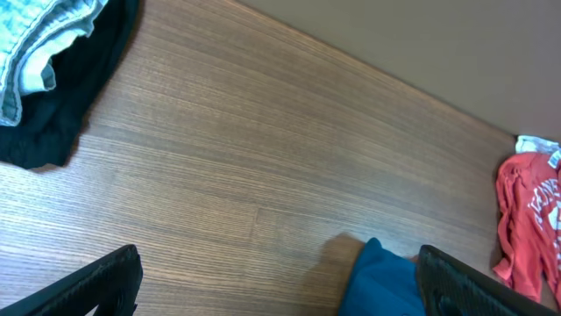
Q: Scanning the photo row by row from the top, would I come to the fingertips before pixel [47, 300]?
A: yes
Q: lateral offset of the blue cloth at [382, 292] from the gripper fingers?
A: right 128 millimeters
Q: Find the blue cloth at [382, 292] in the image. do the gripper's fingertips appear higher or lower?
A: higher
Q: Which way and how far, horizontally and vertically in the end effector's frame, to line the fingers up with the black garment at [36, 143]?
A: left 229 millimeters, down 31 millimeters
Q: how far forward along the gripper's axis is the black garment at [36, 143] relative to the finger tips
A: 171 millimeters
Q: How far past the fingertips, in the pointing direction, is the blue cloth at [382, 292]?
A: 175 millimeters
